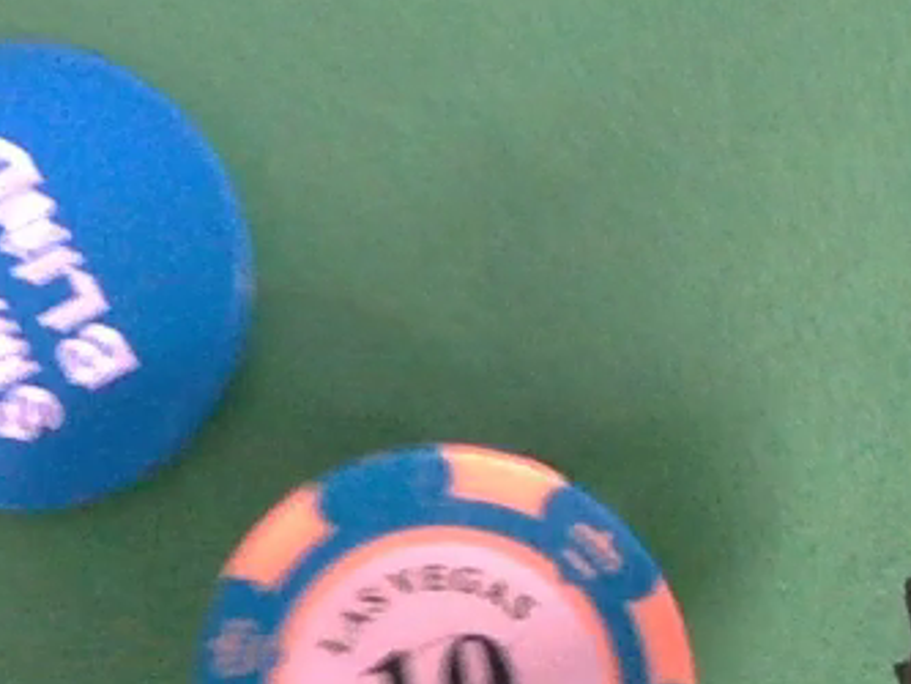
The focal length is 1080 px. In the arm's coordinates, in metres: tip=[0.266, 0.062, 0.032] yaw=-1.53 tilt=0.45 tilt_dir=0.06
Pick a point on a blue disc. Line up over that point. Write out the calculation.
Blue disc: at (20, 266)
Spot straight below the gripper: (406, 614)
Error right in the image ≈ -0.040 m
Error up in the image ≈ 0.032 m
Image right, in the arm's axes = (cos(yaw), sin(yaw)) = (cos(-1.53), sin(-1.53)) = (0.041, -0.999)
Image up, in the arm's axes = (-sin(yaw), cos(yaw)) = (0.999, 0.041)
Move = error right · image right + error up · image up = -0.040 · (0.041, -0.999) + 0.032 · (0.999, 0.041) = (0.030, 0.041) m
Goal = tip + move = (0.266, 0.062) + (0.030, 0.041) = (0.296, 0.103) m
Length of the move = √(0.030² + 0.041²) = 0.051 m
Lined up before moving (within 0.02 m)? 0.051 ≥ 0.02, so no
